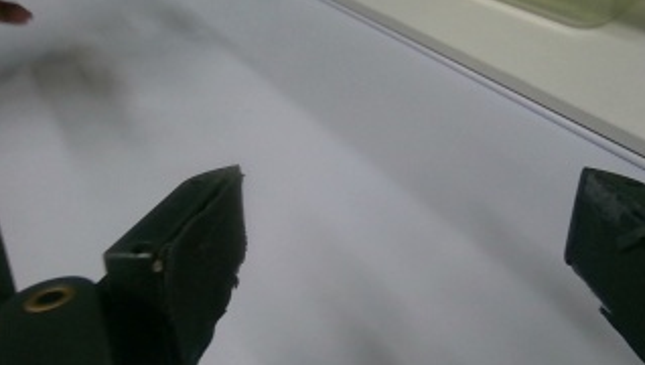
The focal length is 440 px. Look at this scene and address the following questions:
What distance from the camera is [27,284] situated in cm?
22.1

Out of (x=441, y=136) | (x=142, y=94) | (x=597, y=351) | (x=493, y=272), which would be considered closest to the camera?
(x=597, y=351)

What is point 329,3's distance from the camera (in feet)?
1.110

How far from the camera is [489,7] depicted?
274mm

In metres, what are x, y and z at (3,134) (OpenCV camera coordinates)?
(-0.207, -0.031, 0.305)

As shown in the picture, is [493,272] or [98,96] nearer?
[493,272]

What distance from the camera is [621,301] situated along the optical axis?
71 mm

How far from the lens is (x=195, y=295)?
0.075 m

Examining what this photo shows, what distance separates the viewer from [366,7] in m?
0.304

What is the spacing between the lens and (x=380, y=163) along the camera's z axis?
22.6 cm

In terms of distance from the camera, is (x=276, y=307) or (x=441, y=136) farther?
(x=441, y=136)

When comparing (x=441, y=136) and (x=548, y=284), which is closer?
(x=548, y=284)

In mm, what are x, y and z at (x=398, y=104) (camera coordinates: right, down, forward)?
(45, -45, 252)

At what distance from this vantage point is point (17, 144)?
29.5 centimetres

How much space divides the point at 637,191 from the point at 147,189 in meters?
0.229

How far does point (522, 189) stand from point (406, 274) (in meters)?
0.069

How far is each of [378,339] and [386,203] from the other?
65mm

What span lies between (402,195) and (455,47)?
0.346 feet

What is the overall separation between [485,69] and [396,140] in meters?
0.068

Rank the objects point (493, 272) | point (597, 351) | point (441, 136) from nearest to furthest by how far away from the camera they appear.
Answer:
point (597, 351)
point (493, 272)
point (441, 136)

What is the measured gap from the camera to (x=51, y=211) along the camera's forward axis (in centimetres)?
25.0

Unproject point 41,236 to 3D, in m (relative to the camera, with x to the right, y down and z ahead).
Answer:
(-0.143, 0.027, 0.240)

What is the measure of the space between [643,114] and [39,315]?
235mm
